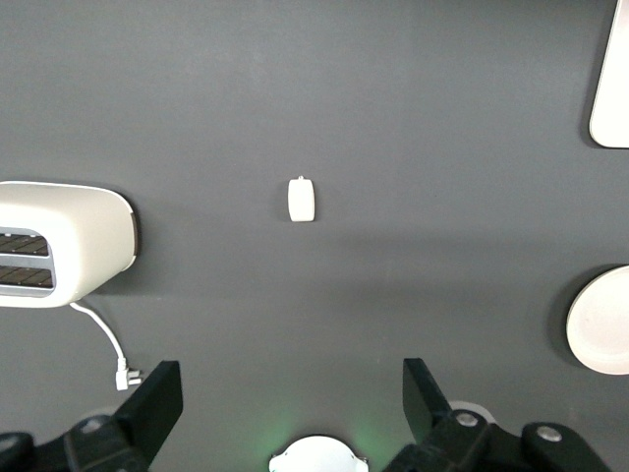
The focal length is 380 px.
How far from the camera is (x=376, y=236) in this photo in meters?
0.60

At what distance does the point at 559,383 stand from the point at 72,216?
81.1 centimetres

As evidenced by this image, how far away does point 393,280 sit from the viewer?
0.62 m

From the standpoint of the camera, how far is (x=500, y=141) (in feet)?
1.82

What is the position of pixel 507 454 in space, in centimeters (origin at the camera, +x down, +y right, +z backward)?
(5.7, 5.0, -9.9)

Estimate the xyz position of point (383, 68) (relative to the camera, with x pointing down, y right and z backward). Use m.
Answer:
(-0.241, 0.093, -0.532)

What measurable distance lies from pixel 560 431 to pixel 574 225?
60.2 centimetres

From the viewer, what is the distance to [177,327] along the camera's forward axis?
25.83 inches

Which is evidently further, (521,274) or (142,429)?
(521,274)

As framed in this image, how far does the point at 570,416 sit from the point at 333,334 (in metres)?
0.46

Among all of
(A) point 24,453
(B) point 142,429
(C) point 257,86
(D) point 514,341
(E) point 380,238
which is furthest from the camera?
(D) point 514,341

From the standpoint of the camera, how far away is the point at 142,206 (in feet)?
1.96

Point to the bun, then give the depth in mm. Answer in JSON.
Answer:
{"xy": [302, 200], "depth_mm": 565}

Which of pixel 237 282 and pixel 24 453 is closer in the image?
pixel 24 453

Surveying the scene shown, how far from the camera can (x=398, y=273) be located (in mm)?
618

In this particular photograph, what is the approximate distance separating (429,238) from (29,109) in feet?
2.08

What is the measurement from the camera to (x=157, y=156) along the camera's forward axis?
575 mm

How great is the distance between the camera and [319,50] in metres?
0.53
